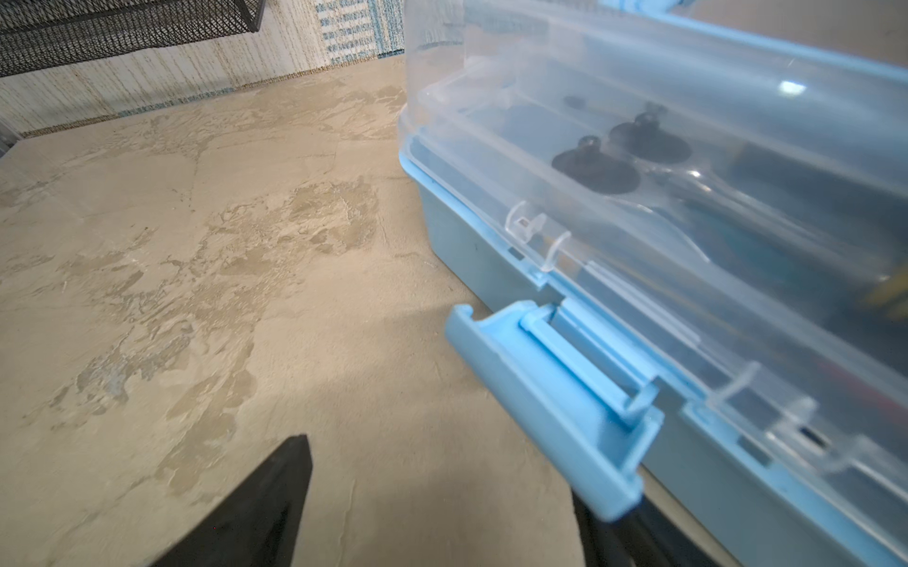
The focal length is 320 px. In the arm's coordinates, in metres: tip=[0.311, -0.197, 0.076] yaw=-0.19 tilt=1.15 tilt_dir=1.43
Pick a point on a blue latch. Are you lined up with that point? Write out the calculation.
Blue latch: pixel (588, 416)
Going straight down, the gripper lands at: (446, 488)
Error right in the picture ≈ 0.044 m
Error up in the picture ≈ 0.006 m
Picture right, in the arm's axes = (cos(yaw), sin(yaw)) = (cos(-0.19), sin(-0.19)) = (0.982, -0.189)
Picture up, in the arm's axes = (-sin(yaw), cos(yaw)) = (0.189, 0.982)
Move = error right * picture right + error up * picture up = 0.044 * (0.982, -0.189) + 0.006 * (0.189, 0.982) = (0.044, -0.002) m
Goal = tip + move = (0.311, -0.197) + (0.044, -0.002) = (0.355, -0.199) m
Distance to move = sqrt(0.044^2 + (-0.002)^2) = 0.044 m
Lined up (within 0.02 m)? 0.044 >= 0.02, so no
